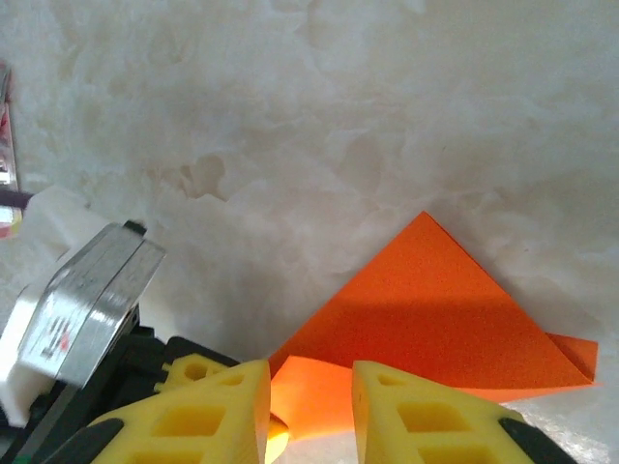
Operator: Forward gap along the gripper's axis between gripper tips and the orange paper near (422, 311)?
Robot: 56 mm
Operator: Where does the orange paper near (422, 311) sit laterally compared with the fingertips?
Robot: right: 45 mm
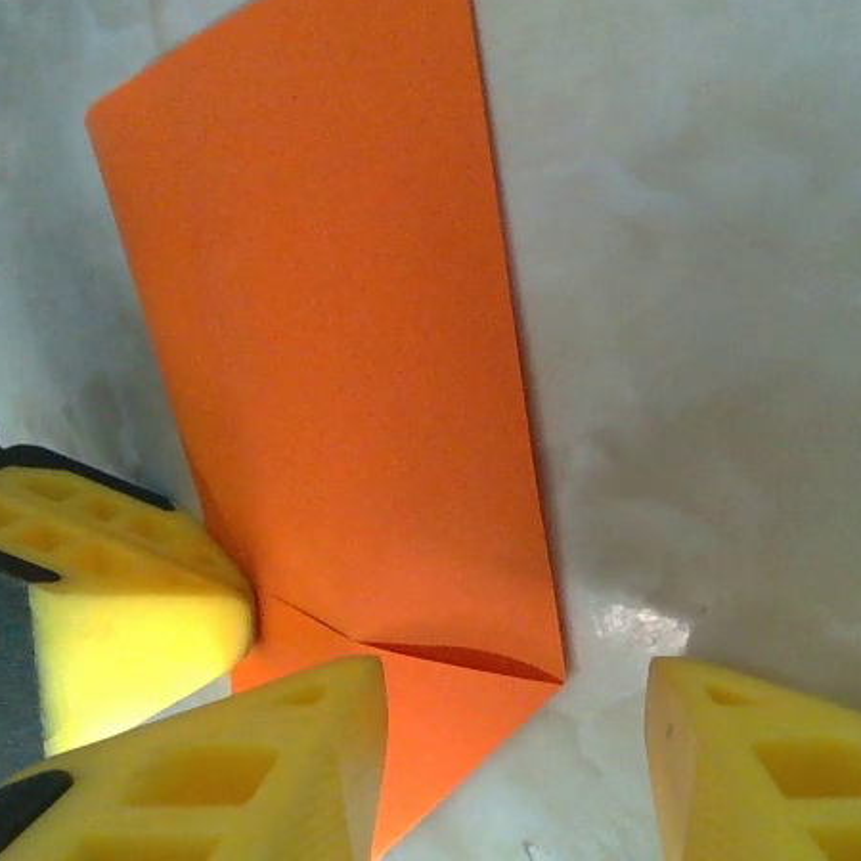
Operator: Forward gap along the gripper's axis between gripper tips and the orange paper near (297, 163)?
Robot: 58 mm
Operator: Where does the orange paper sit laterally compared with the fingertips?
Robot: left: 35 mm
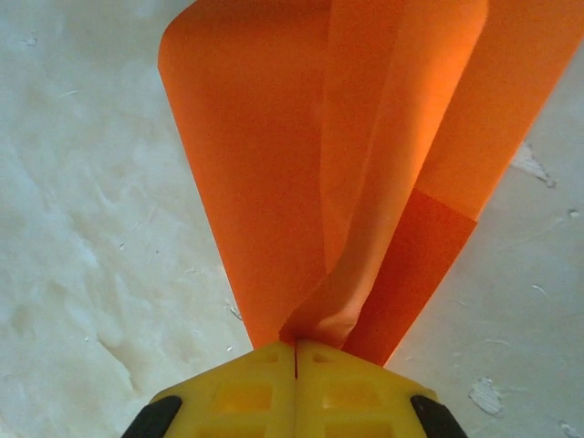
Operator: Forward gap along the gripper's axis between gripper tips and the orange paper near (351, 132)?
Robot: 26 mm
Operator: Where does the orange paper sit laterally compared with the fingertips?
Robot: right: 15 mm
